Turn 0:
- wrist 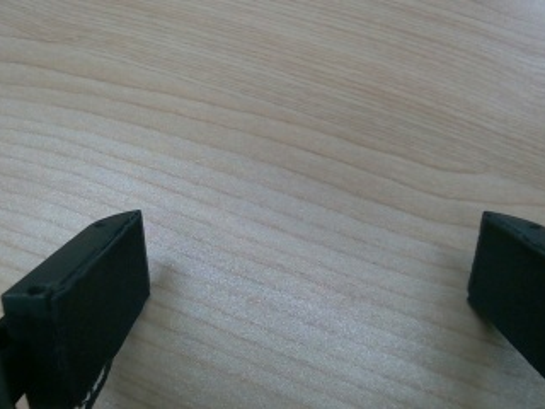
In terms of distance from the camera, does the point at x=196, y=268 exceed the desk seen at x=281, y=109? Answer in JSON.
{"value": false}
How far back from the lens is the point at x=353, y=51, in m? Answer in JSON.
{"value_m": 0.142}
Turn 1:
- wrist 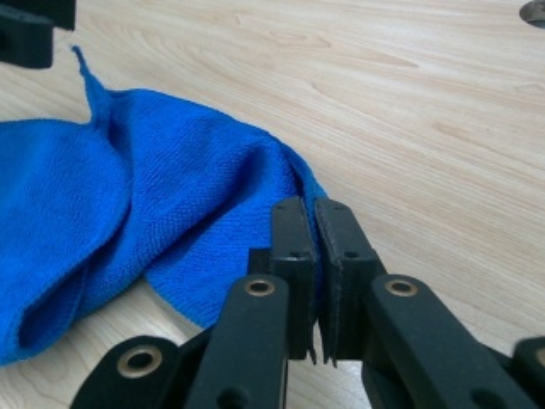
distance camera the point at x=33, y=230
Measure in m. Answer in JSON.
{"value_m": 0.177}
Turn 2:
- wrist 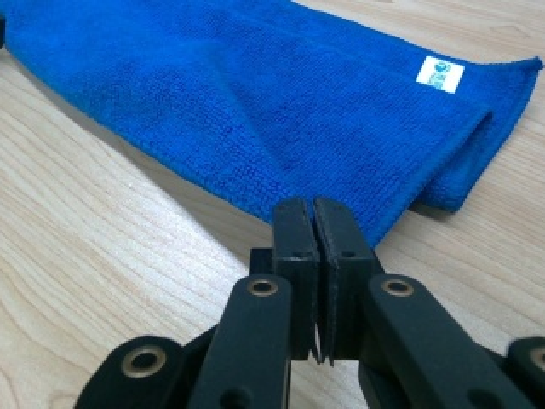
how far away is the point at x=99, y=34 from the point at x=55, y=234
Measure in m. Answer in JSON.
{"value_m": 0.125}
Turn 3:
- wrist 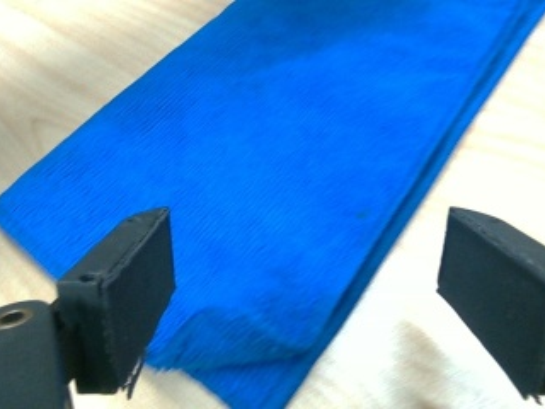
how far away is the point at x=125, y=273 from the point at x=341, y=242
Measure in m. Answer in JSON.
{"value_m": 0.089}
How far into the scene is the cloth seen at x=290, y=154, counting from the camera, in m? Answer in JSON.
{"value_m": 0.165}
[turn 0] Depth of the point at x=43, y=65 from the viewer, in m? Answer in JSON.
{"value_m": 0.141}
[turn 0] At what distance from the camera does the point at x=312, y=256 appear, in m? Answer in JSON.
{"value_m": 0.105}
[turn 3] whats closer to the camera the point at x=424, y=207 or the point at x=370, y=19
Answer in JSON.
{"value": "point at x=424, y=207"}
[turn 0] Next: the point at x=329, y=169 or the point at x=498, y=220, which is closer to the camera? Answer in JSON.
{"value": "point at x=498, y=220"}
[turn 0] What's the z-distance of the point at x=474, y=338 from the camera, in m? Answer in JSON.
{"value_m": 0.095}
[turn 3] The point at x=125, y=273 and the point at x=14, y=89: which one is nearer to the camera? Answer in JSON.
{"value": "point at x=125, y=273"}
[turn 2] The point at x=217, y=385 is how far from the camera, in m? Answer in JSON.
{"value_m": 0.049}
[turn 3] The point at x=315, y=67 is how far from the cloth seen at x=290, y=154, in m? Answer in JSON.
{"value_m": 0.058}
